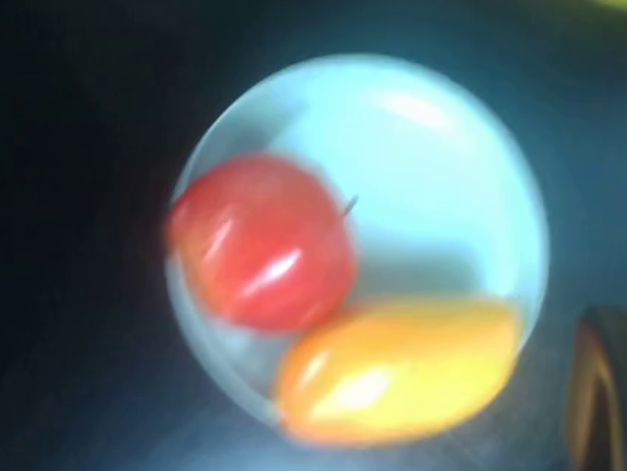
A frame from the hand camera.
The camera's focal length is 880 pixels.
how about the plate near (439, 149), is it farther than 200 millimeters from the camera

yes

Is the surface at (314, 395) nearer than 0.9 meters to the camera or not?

yes

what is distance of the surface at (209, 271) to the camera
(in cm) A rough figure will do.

approximately 36 centimeters

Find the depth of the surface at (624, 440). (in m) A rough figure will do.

approximately 0.08 meters

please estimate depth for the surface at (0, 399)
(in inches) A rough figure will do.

approximately 14 inches

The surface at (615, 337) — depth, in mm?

approximately 107 millimeters

